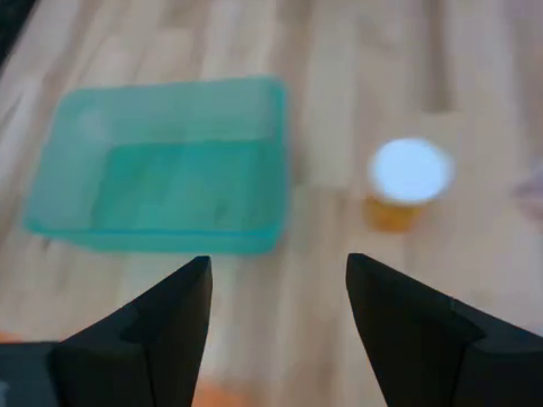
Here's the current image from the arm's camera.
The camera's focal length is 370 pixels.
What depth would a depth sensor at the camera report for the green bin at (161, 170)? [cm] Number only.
32.9

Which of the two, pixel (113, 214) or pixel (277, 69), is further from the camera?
pixel (277, 69)

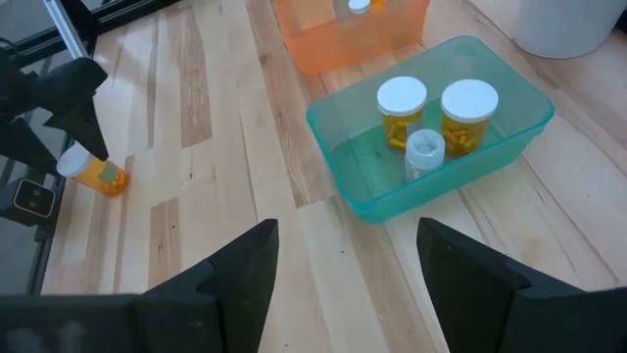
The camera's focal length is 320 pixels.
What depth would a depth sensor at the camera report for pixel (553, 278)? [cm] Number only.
6.3

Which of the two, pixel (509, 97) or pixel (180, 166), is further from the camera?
pixel (180, 166)

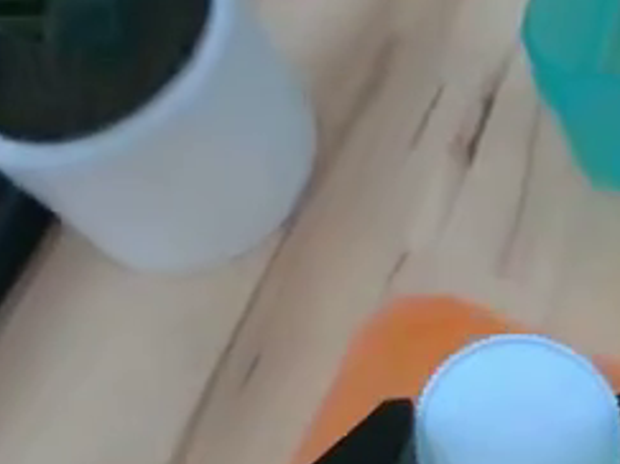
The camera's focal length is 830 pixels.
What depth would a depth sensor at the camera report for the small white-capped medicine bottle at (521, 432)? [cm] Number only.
9.5

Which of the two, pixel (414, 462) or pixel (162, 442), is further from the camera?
pixel (162, 442)

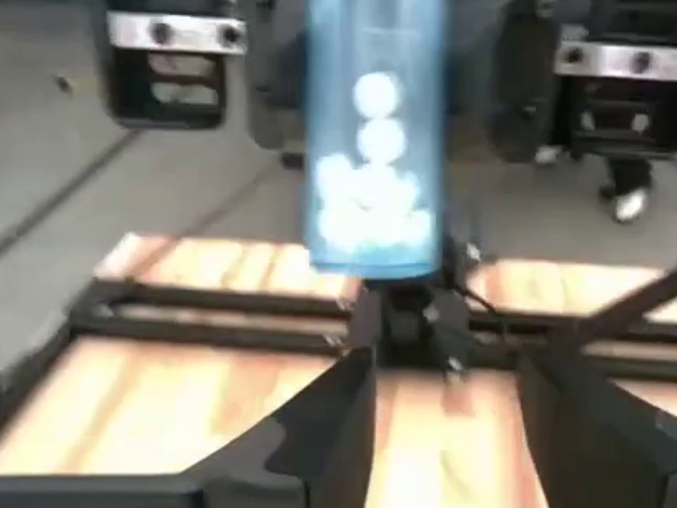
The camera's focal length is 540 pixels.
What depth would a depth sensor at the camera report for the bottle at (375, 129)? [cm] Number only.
7.9

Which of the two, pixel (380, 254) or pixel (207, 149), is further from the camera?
pixel (207, 149)

